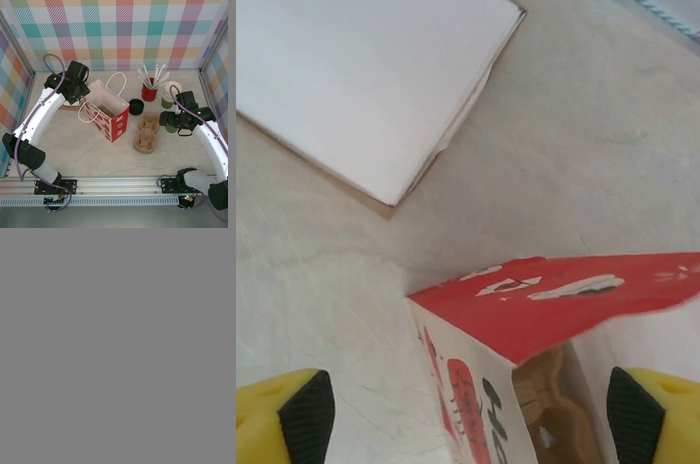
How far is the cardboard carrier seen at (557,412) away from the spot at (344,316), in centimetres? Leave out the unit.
19.3
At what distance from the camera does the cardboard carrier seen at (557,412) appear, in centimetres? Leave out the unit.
33.9
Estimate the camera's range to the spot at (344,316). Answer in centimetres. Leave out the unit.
33.9
